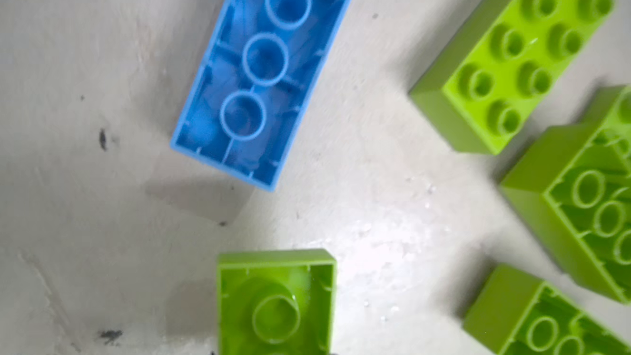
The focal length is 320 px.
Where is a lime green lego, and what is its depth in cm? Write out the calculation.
Pixel: (495, 71)
Opposite edges: (473, 13), (556, 78)
Size in the image = sqrt((556 - 473)**2 + (78 - 13)**2) = 105 px
Physical size ~ 3.5 cm
Distance from the camera = focal length * physical size / size in the image = 320 * 3.5 / 105 = 10.7 cm
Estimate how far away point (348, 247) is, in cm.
12.6
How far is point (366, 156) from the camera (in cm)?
12.3
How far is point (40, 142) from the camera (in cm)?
10.3
